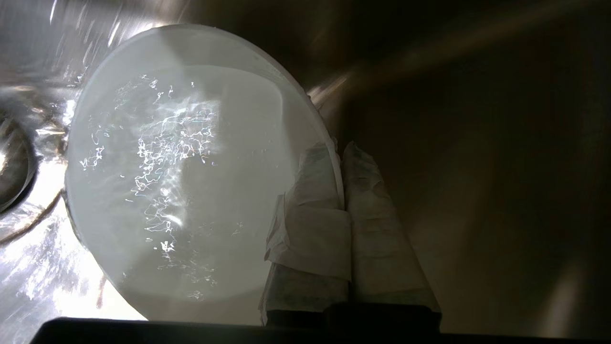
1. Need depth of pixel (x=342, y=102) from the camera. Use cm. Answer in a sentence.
It's roughly 24.7 cm from the lens.
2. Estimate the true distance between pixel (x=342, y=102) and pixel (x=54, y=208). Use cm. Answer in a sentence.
That's roughly 21.8 cm.
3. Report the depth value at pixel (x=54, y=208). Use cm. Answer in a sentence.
It's roughly 20.4 cm from the lens.
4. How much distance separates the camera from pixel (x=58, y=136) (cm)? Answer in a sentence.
I'd estimate 20.3 cm.
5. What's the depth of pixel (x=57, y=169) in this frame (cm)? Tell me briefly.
Depth: 20.4 cm.
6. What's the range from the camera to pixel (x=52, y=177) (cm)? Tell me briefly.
Maybe 20.3 cm.
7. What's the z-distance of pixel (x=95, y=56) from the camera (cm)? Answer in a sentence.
It's roughly 21.2 cm from the lens.
